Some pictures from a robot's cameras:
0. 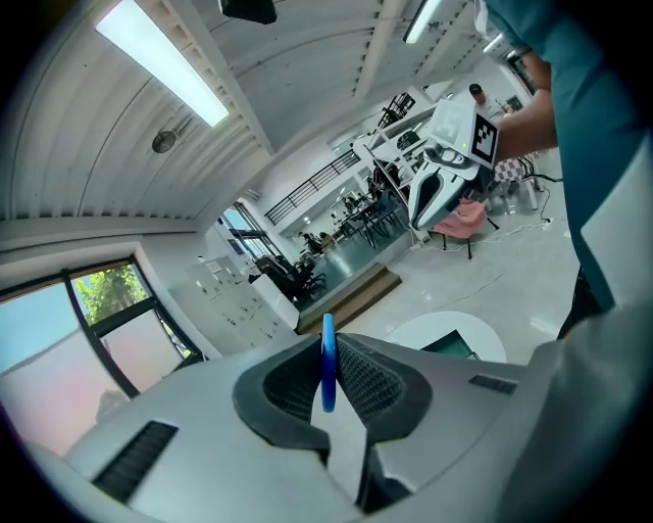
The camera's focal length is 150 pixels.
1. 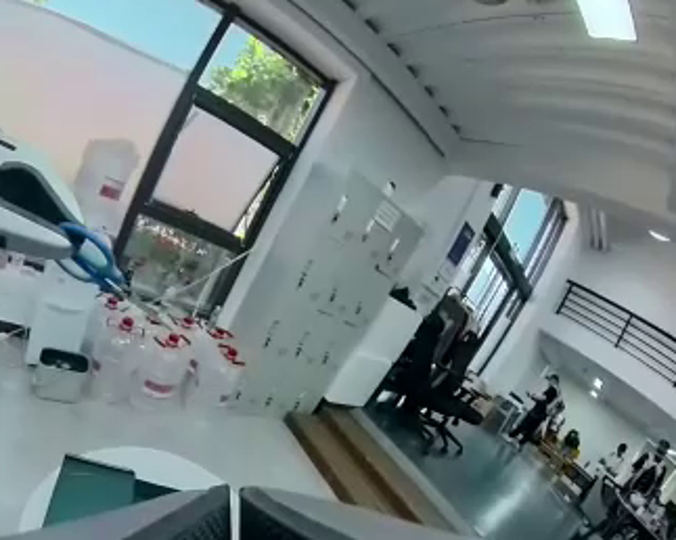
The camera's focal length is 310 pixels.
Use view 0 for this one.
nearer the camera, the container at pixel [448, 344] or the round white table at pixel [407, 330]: the container
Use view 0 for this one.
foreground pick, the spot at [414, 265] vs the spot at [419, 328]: the spot at [419, 328]
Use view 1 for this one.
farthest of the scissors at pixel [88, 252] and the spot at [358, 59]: the spot at [358, 59]
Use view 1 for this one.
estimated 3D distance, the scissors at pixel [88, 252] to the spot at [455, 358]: 13.6 ft
